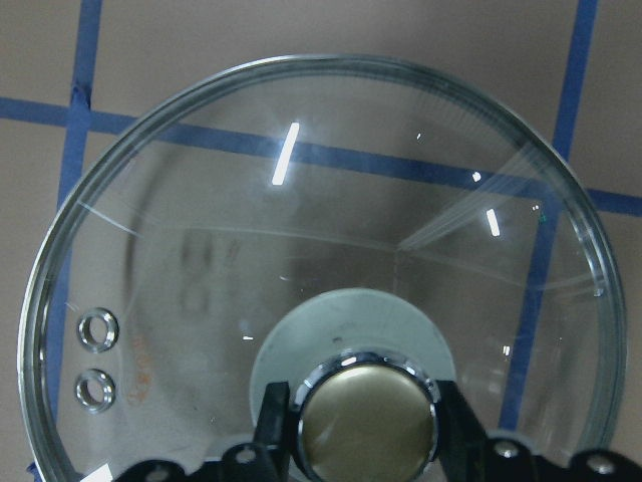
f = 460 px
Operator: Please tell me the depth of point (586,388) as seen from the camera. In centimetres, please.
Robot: 24.3 centimetres
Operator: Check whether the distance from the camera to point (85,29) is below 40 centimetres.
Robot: yes
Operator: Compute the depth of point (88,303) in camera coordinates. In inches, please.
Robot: 8.8 inches
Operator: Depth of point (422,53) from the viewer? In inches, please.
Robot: 8.9 inches
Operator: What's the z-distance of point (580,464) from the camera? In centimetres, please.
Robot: 10.3 centimetres
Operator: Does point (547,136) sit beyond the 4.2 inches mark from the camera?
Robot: yes
